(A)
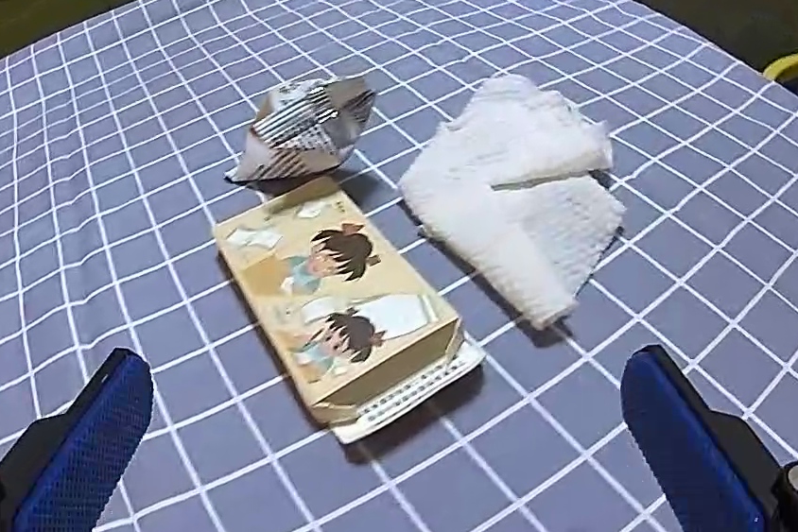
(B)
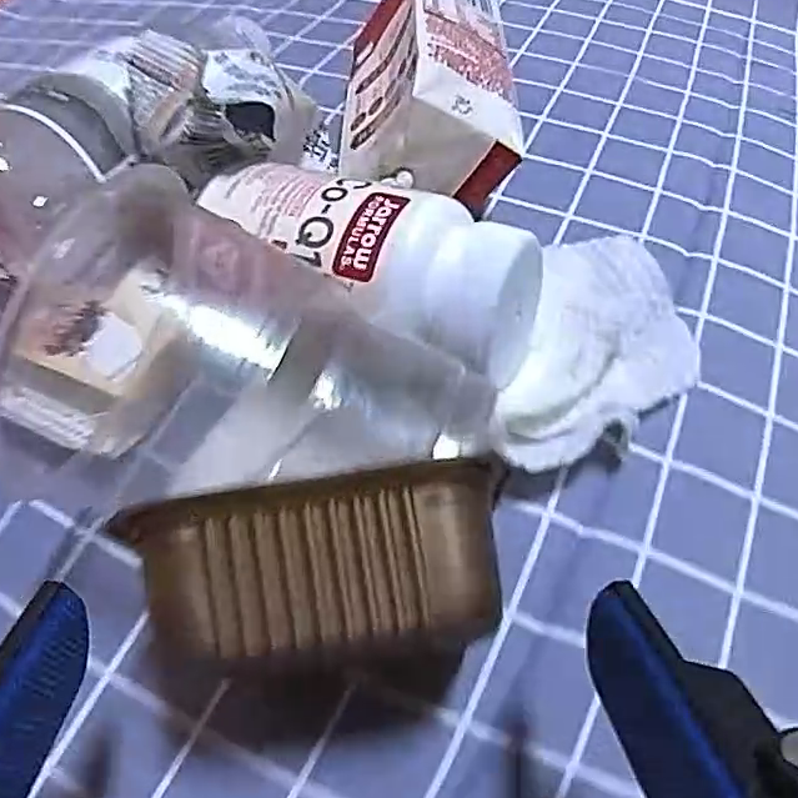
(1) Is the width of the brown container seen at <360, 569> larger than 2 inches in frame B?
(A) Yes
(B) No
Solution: (B)
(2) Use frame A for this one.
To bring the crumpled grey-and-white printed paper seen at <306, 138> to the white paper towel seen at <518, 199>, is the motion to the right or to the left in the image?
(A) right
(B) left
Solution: (A)
